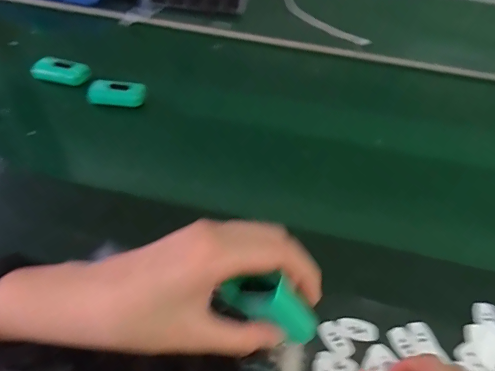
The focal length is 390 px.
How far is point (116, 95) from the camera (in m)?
0.509
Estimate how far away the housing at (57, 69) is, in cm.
55.5
